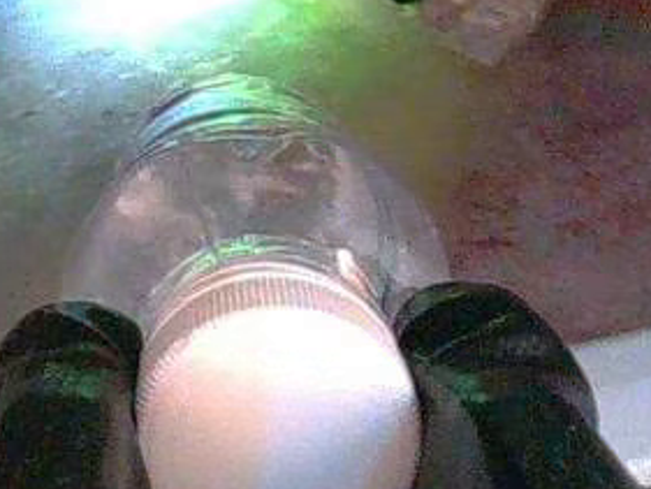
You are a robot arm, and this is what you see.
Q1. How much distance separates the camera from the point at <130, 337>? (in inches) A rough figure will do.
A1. 4 inches

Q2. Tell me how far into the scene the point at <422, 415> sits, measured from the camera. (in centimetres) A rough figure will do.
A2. 9 centimetres

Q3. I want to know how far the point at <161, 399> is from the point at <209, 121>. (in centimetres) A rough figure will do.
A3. 7 centimetres

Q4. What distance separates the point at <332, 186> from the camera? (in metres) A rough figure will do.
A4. 0.13 metres

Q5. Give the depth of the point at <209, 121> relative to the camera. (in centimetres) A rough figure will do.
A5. 14 centimetres

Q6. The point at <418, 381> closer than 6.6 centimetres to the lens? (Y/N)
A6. N

